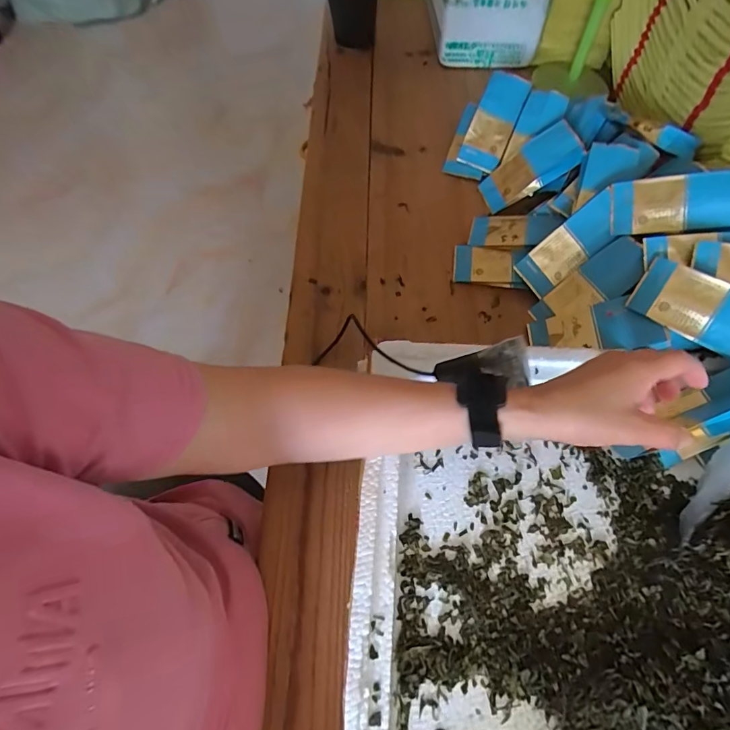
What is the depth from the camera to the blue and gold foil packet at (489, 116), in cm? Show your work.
Opposite edges: (515, 74), (474, 169)
Actual span across the line of sight ~ 14.0 cm
Span in pixels = sqrt((515 - 474)**2 + (169 - 74)**2) = 103 px
Focal length ~ 430 px
Depth = focal length * actual span / span in pixels = 430 * 14.0 / 103 = 58.4 cm
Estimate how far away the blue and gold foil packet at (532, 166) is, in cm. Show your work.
Opposite edges: (483, 199), (579, 137)
Actual span across the line of sight ~ 14.6 cm
Span in pixels = sqrt((579 - 483)**2 + (199 - 137)**2) = 114 px
Depth = focal length * actual span / span in pixels = 430 * 14.6 / 114 = 55.1 cm
